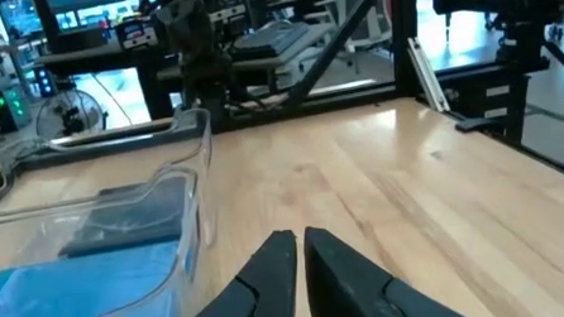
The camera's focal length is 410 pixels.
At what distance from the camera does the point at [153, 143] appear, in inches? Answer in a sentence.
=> The point at [153, 143] lies at roughly 27.8 in from the camera.
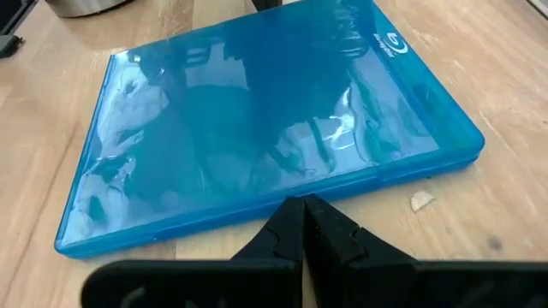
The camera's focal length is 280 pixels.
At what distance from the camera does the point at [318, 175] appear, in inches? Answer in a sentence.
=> The point at [318, 175] lies at roughly 4.6 in from the camera.
